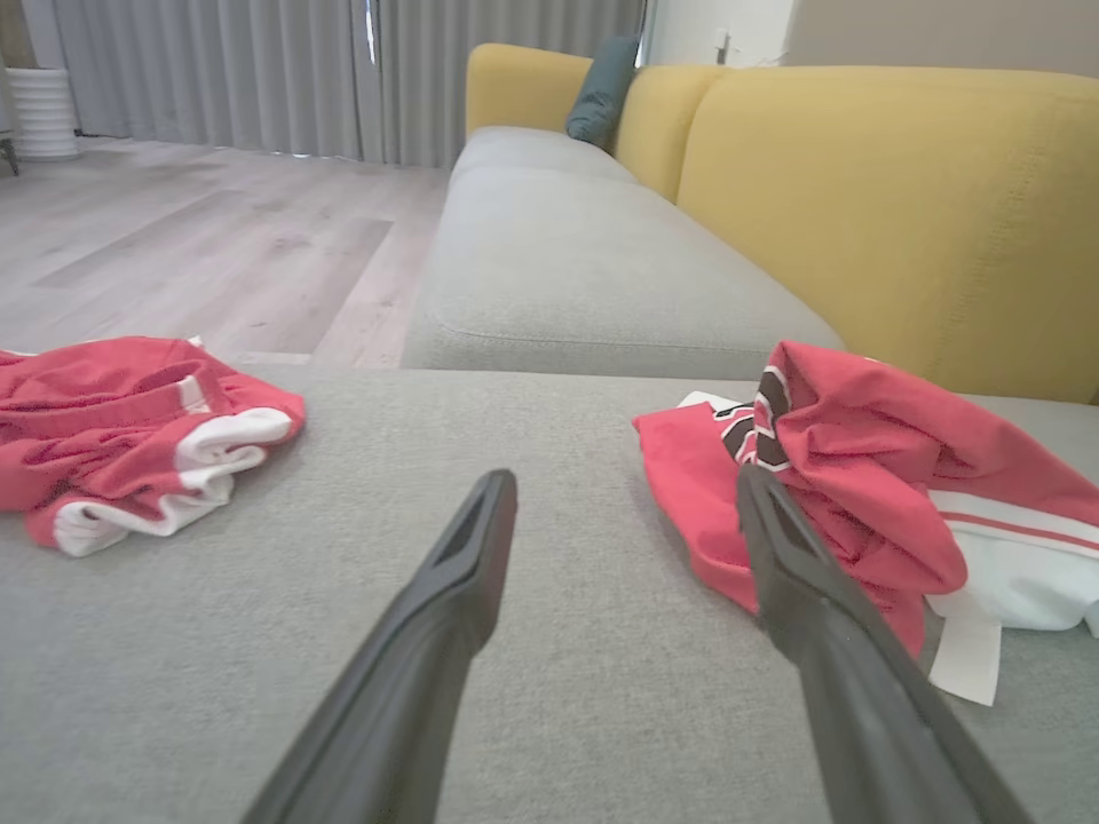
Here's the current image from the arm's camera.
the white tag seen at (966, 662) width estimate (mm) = 28
